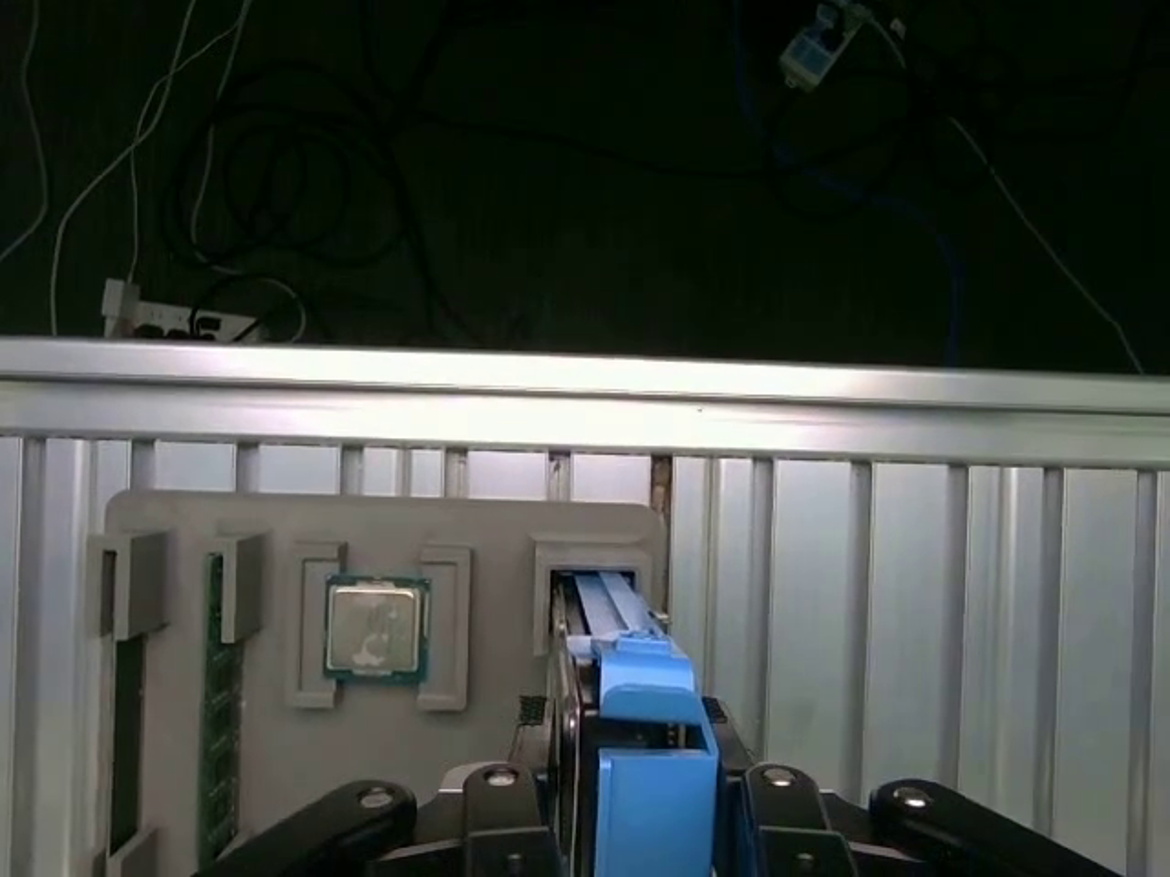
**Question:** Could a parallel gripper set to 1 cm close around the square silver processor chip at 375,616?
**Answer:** No.

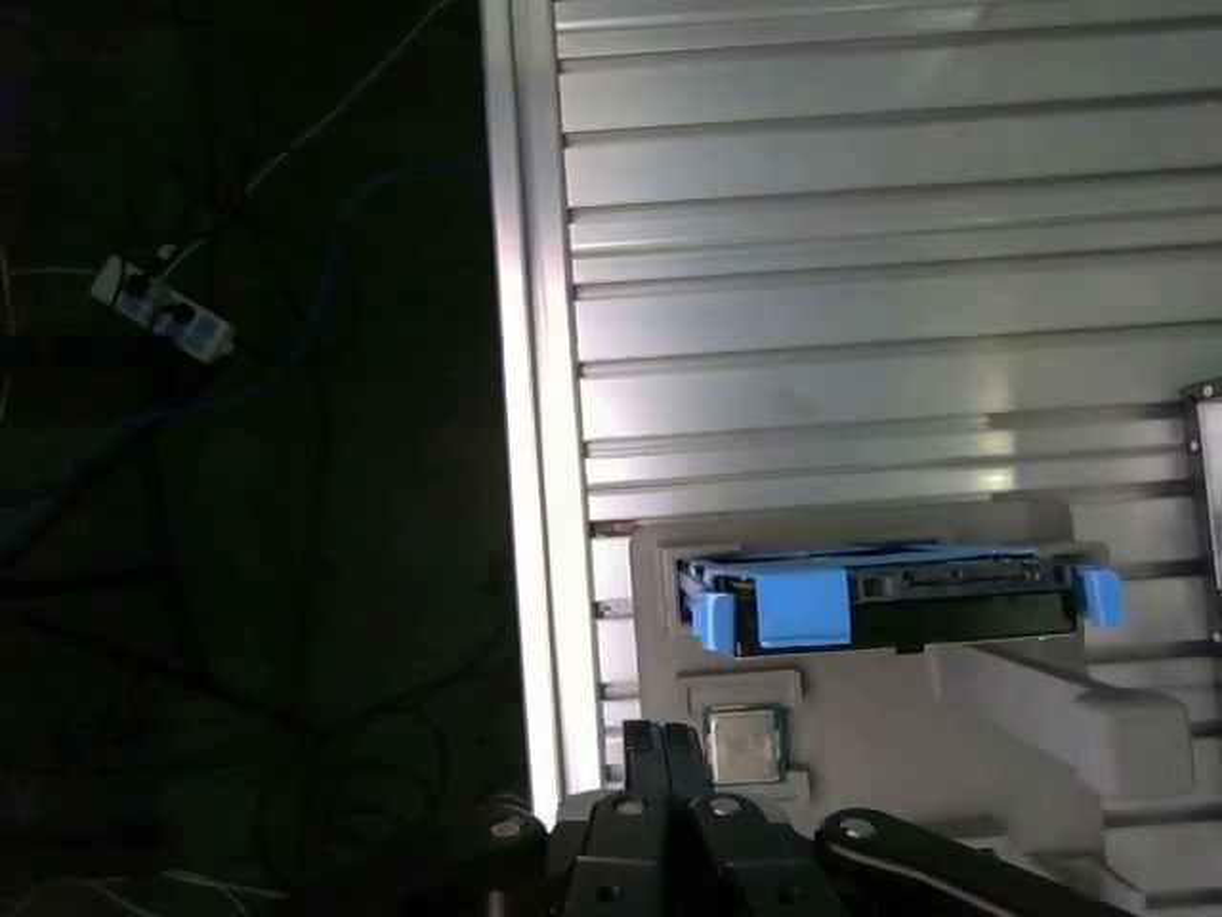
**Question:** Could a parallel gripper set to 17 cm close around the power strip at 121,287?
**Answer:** Yes.

